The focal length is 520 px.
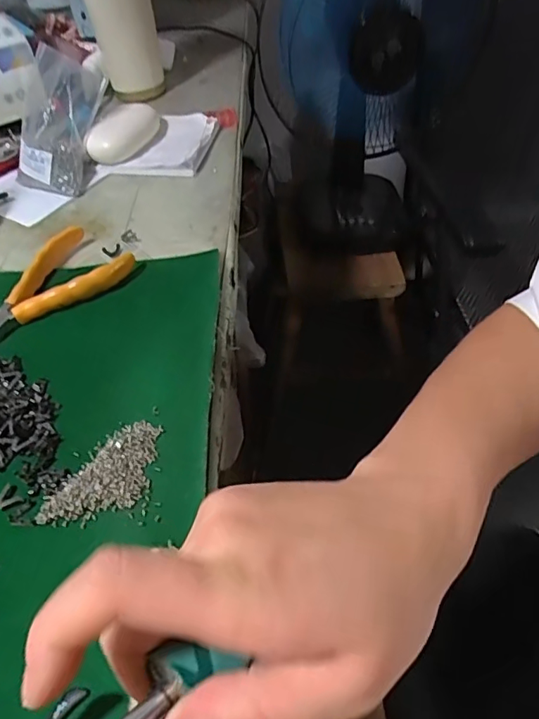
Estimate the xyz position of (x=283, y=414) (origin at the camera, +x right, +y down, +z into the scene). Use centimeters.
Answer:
(3.3, 13.0, 123.4)

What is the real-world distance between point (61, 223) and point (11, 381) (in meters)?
0.197

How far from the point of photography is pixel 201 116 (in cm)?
56.9

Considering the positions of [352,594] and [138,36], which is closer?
[352,594]

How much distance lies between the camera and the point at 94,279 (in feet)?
1.298

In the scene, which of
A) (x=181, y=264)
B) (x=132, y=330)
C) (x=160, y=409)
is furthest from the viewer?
(x=181, y=264)

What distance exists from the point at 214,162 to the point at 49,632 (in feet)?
1.592

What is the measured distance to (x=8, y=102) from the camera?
0.583 metres

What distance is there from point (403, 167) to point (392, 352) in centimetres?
37.7

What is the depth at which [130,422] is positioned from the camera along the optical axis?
320mm

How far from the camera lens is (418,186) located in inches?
41.62

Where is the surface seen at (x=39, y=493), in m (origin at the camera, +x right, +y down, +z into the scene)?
(-0.129, 0.075, 0.291)

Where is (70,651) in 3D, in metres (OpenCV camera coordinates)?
(-0.052, 0.077, 0.137)

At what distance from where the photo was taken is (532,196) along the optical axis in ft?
4.081

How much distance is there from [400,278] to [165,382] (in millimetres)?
679

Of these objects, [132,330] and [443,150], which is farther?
[443,150]

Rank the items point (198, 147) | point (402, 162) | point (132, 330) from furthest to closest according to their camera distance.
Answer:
point (402, 162)
point (198, 147)
point (132, 330)

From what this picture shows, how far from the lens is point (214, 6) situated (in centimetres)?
94.9

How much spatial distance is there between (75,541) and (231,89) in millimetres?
678

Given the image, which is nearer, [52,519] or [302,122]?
[52,519]

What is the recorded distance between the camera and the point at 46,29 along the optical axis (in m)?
0.740

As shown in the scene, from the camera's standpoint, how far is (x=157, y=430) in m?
0.312

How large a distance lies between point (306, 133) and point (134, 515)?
0.764m
